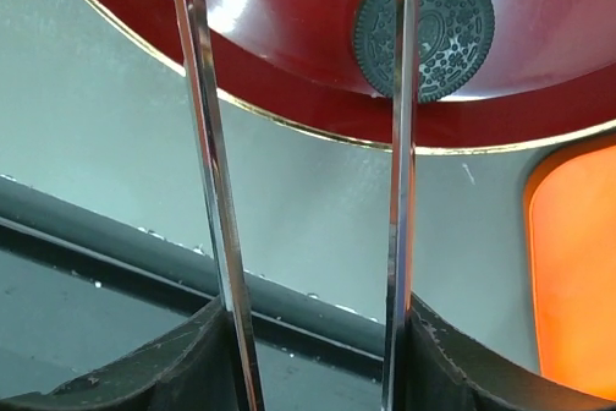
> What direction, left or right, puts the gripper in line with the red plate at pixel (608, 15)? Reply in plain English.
Right, that's it.
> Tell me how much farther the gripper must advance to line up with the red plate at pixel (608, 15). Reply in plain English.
It's 7.9 centimetres.
